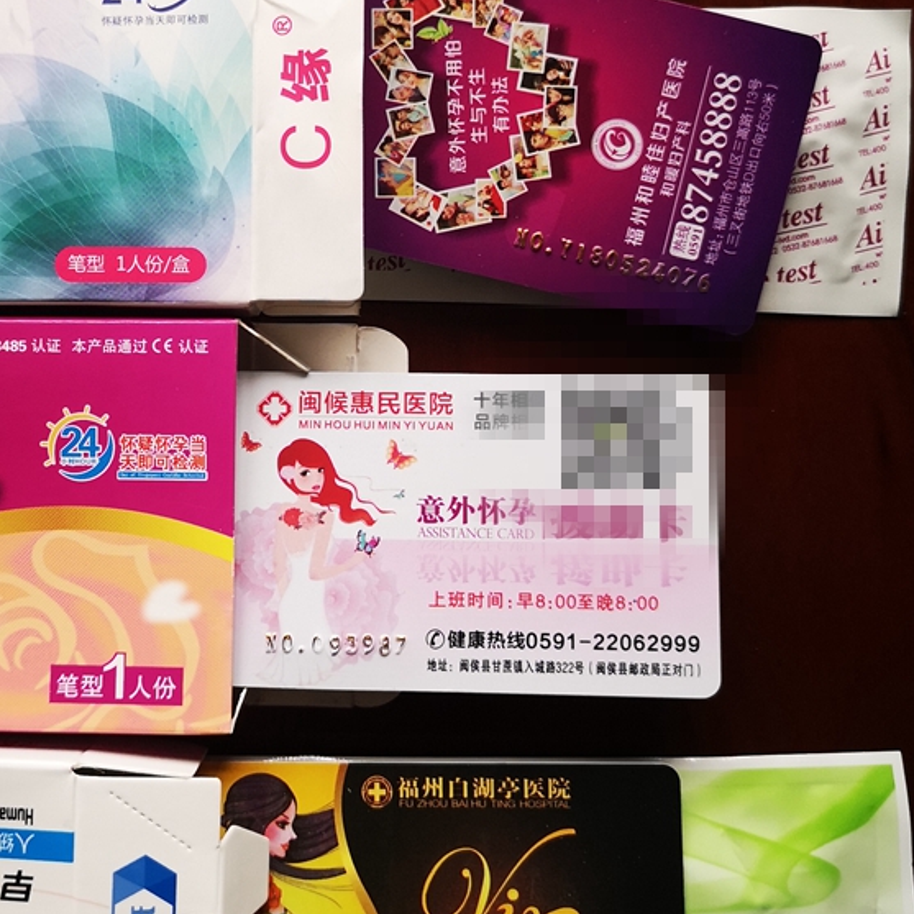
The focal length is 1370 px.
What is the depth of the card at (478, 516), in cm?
23.3
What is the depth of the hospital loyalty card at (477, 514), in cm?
23.3
